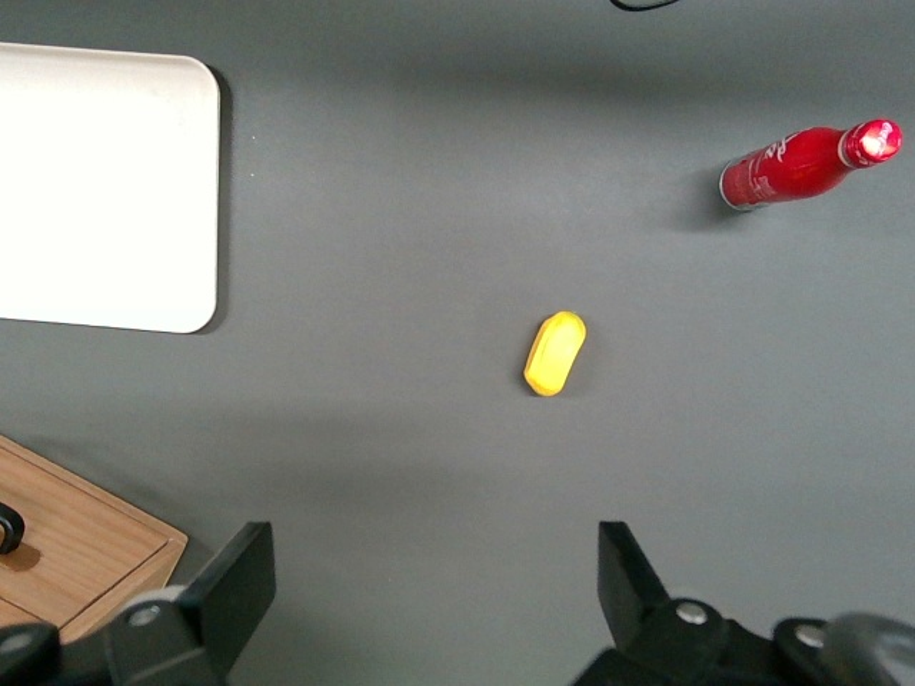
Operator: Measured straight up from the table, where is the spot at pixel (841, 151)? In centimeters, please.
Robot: 16.1
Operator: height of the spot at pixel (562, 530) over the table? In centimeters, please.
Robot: 0.0
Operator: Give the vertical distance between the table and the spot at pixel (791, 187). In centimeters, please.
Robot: 10.9
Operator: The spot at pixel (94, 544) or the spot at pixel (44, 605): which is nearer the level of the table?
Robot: spot at pixel (94, 544)
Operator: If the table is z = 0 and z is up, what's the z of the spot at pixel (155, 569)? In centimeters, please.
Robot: 6.7
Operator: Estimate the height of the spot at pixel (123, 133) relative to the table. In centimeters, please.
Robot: 0.0
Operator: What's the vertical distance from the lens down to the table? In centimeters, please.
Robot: 54.5
